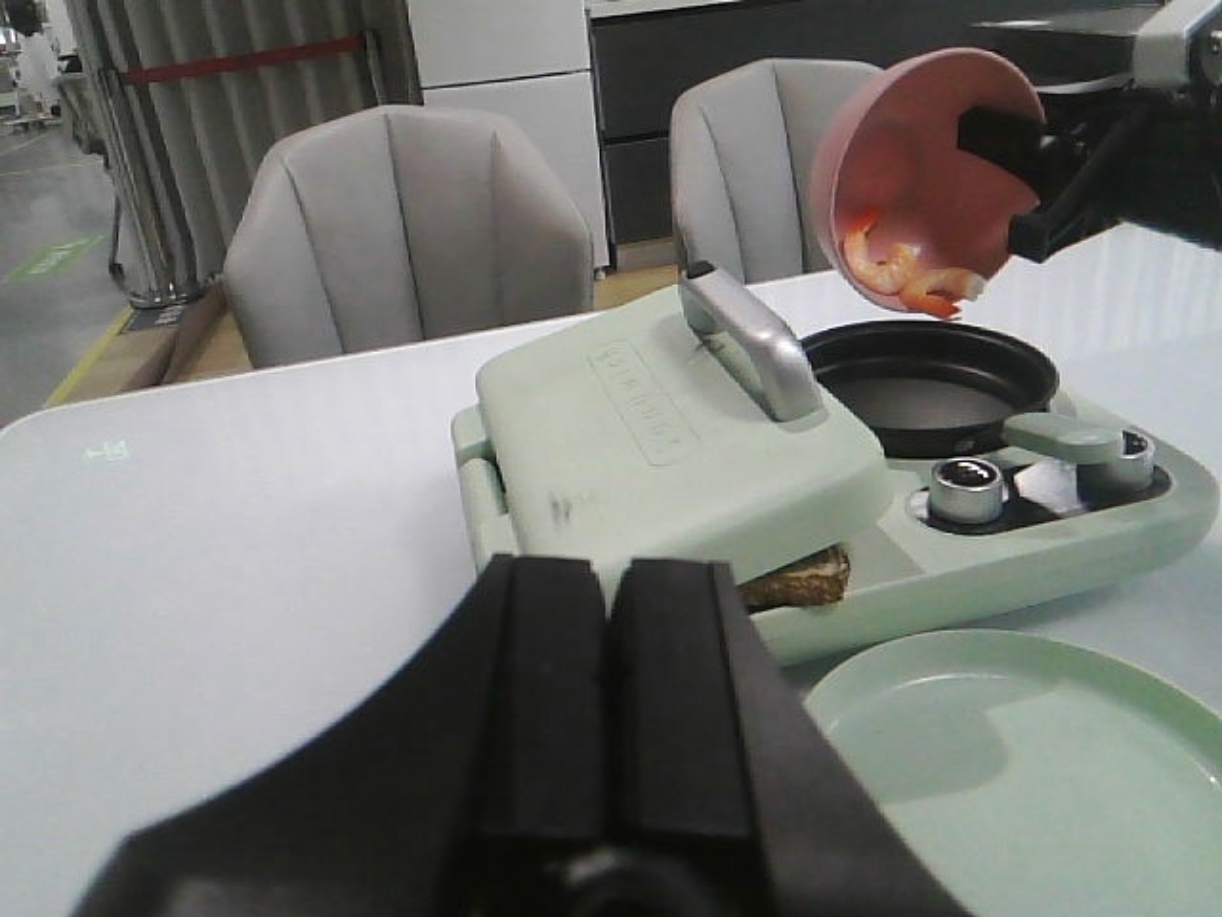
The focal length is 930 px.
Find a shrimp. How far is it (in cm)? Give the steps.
Location: (936, 291)
Endpoints: (900, 293), (980, 293)
Apparent size = 980 - 900 = 80 px
Physical size ≈ 4.5 cm
Distance from the camera = focal length · physical size / apparent size = 930 · 4.5 / 80 = 52.3 cm
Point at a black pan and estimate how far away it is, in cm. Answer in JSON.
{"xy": [936, 386], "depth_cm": 60.3}
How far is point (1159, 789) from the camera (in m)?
0.372
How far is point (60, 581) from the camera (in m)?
0.600
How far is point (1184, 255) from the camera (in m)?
0.939
